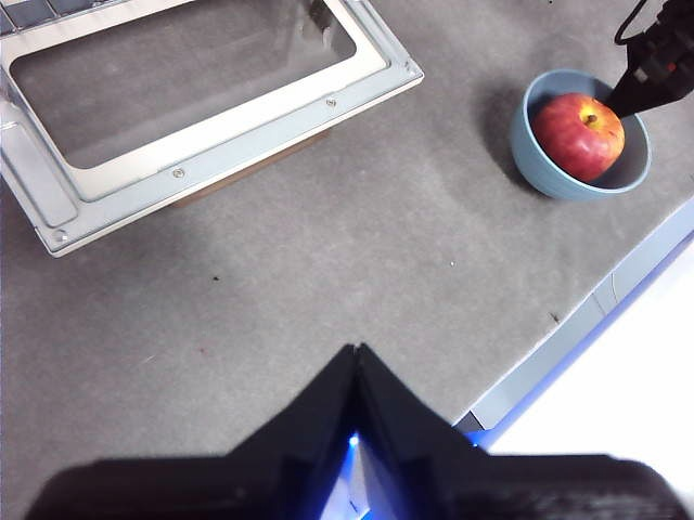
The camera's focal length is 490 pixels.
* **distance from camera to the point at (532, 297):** 41.1 centimetres.
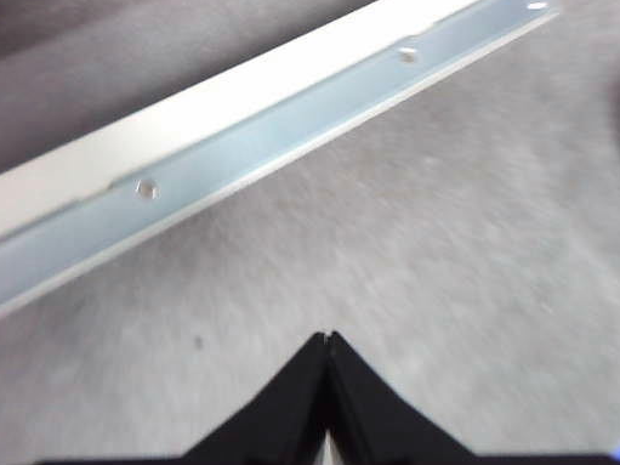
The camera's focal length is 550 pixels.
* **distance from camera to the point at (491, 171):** 29.5 centimetres.
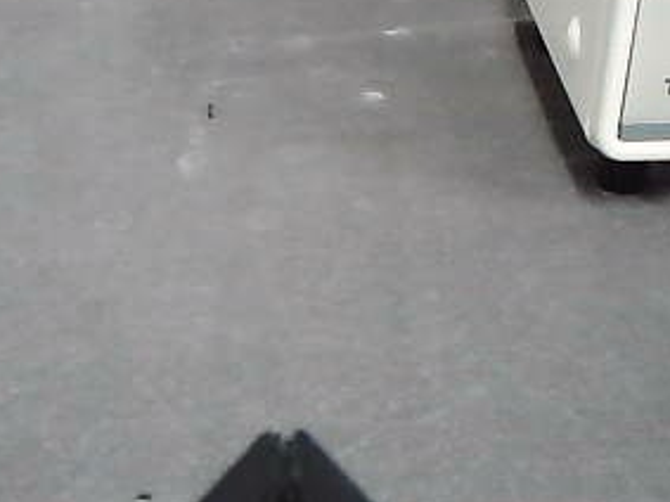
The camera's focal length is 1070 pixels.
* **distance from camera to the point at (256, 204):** 42.0 centimetres.
